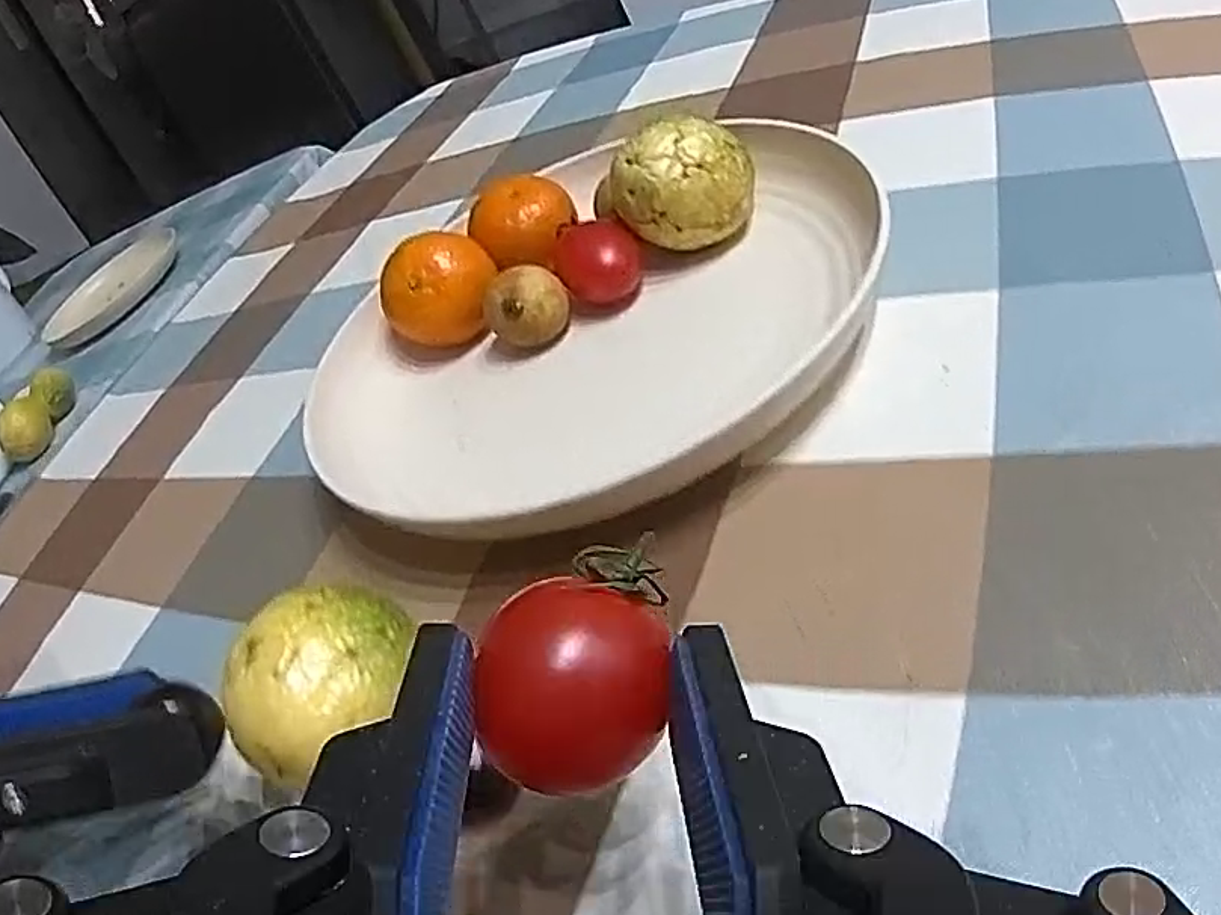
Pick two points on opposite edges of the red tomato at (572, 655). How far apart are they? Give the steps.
Physical size ≈ 3.0 cm
Edges: (564, 793), (578, 579)
Size in pixels = √((578 − 564)² + (793 − 579)²) = 214 px
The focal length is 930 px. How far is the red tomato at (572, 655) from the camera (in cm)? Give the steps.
Depth = focal length × physical size ÷ size in pixels = 930 × 3.0 ÷ 214 = 13.0 cm
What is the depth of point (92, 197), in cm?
282.0
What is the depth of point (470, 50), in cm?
236.5
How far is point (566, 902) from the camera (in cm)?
16.7
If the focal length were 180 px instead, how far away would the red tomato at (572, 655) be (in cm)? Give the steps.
Depth = focal length × physical size ÷ size in pixels = 180 × 3.0 ÷ 214 = 2.5 cm
